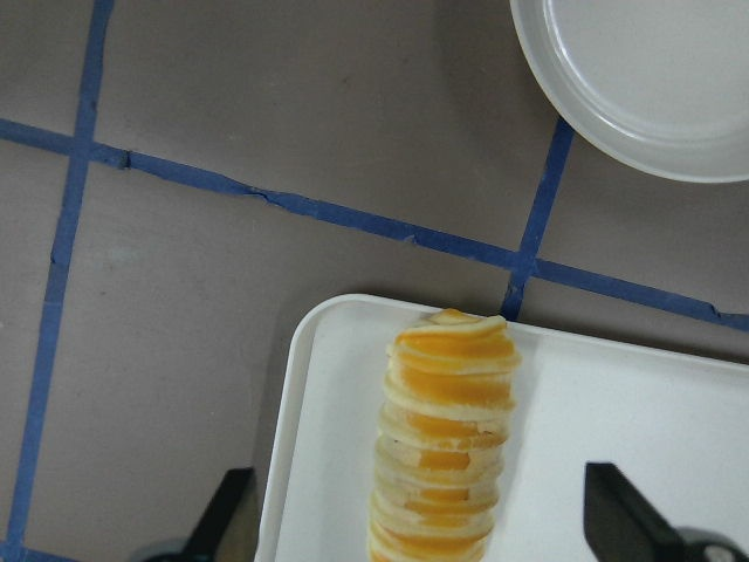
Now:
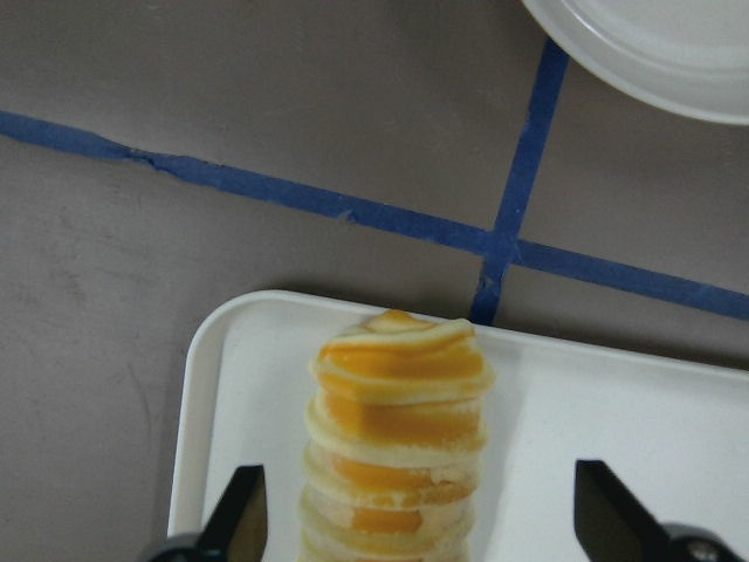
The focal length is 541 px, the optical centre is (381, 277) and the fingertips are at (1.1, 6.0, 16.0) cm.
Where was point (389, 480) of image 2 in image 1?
[449, 429]
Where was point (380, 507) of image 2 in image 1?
[442, 449]
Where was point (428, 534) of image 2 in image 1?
[474, 470]
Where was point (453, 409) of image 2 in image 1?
[494, 379]
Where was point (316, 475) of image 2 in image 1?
[391, 428]
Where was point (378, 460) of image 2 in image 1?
[442, 415]
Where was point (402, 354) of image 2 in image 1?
[459, 339]
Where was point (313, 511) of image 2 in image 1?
[386, 455]
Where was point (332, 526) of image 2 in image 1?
[404, 465]
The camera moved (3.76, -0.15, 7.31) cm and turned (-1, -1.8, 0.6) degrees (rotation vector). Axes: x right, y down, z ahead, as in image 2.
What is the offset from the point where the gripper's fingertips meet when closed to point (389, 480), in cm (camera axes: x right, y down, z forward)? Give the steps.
In image 1: (449, 429)
Lens distortion: small
With the camera's turn undone = (449, 429) rotated by (1, 1.8, -0.6) degrees = (468, 419)
Parallax in x = 468 − 389 = 79 px
Pixels from centre = 468 − 381 = 87 px
Depth = (focal length × move right − pixels from centre × move ahead) ÷ parallax = (541 × 3.76 − 87 × 7.31) ÷ 79 = (2034.16 − 635.97) ÷ 79 = 1398.19 ÷ 79 = 17.7 cm
Right of the camera = (x − centre x) × depth ÷ focal length = (389 − 381) × 17.7 ÷ 541 = 0.3 cm
Down from the camera = (y − centre y) × depth ÷ focal length = (480 − 277) × 17.7 ÷ 541 = 6.6 cm
Offset = (right, down, depth) − fingertips = (0.3, 6.6, 17.7) − (1.1, 6.0, 16.0) = (-0.8, 0.6, 1.7) cm
Would the fingertips close on that exact spot? no
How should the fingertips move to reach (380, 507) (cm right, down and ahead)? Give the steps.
In image 1: (442, 449)
Lens distortion: small
With the camera's turn undone = (442, 449) rotated by (1, 1.8, -0.6) degrees = (461, 439)
Parallax in x = 461 − 380 = 81 px
Pixels from centre = 461 − 381 = 80 px
Depth = (focal length × move right − pixels from centre × move ahead) ÷ parallax = (541 × 3.76 − 80 × 7.31) ÷ 81 = (2034.16 − 584.8) ÷ 81 = 1449.36 ÷ 81 = 17.9 cm
Right of the camera = (x − centre x) × depth ÷ focal length = (380 − 381) × 17.9 ÷ 541 = 0.0 cm
Down from the camera = (y − centre y) × depth ÷ focal length = (507 − 277) × 17.9 ÷ 541 = 7.6 cm
Offset = (right, down, depth) − fingertips = (0.0, 7.6, 17.9) − (1.1, 6.0, 16.0) = (-1.1, 1.6, 1.9) cm
Would the fingertips close on that exact spot? no
